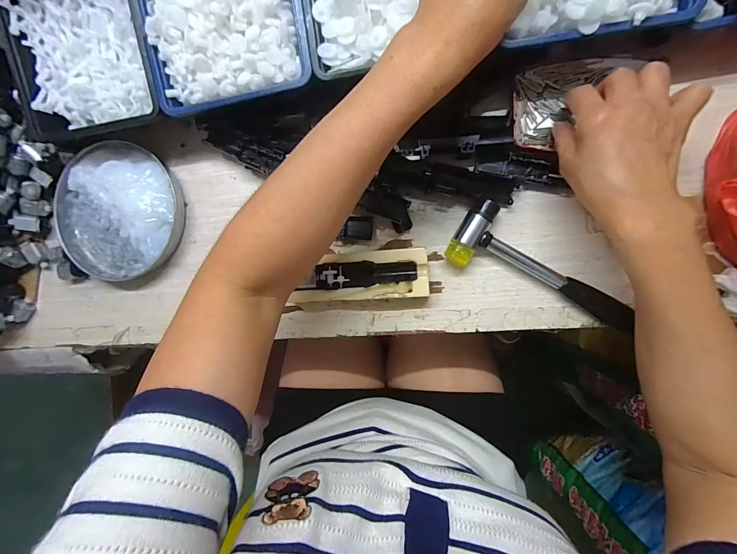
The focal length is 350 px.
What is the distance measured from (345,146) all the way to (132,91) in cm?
27.3

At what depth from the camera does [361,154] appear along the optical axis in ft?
0.709

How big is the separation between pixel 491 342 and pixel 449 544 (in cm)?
70.0

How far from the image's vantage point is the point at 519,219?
1.086ft

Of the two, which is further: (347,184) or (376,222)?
(376,222)

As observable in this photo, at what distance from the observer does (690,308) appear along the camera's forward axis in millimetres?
231

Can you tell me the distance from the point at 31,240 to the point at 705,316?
628 mm

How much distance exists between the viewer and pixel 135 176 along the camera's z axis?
36.7 cm

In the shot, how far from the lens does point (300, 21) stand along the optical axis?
11.40 inches

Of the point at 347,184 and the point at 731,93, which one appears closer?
the point at 347,184

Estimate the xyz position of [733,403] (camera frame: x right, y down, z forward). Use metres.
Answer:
(0.238, 0.082, 0.231)

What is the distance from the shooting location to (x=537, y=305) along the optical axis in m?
0.329

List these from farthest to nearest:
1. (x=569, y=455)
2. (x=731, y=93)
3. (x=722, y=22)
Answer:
(x=569, y=455) > (x=731, y=93) > (x=722, y=22)

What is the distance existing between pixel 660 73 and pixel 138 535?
1.334 ft

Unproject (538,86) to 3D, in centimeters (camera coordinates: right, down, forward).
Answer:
(15.2, -17.0, 31.7)

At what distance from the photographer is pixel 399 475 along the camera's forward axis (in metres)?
0.258

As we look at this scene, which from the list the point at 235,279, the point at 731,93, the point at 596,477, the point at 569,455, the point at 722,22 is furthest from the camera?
the point at 569,455

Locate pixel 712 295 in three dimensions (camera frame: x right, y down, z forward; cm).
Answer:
(22.7, 1.2, 23.4)

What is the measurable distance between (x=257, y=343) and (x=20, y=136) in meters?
0.382

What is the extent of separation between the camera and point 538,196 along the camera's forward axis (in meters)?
0.326

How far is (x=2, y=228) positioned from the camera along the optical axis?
392 mm

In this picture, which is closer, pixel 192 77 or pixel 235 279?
pixel 235 279

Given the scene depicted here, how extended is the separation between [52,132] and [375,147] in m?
0.361
